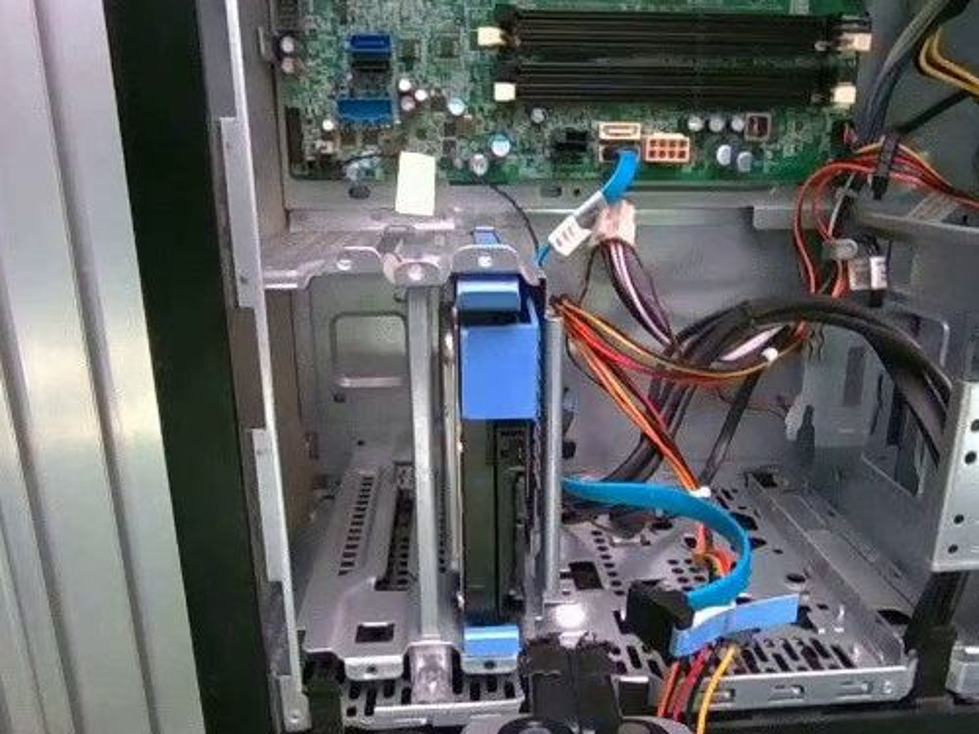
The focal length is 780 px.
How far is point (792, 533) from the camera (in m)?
0.335
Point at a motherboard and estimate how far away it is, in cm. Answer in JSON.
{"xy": [510, 40], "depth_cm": 30.9}
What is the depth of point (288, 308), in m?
0.352
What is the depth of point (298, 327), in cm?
36.0
